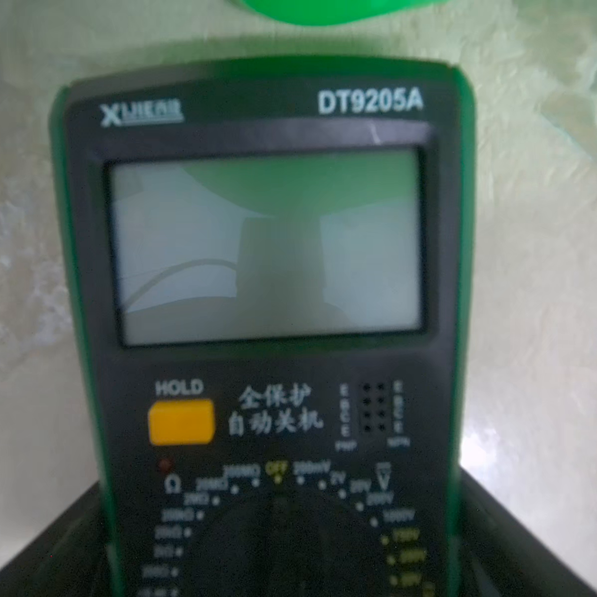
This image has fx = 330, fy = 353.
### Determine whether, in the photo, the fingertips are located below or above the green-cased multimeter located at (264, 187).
below

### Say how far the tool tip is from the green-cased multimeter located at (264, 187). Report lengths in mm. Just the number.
76

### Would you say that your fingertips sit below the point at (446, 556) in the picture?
no

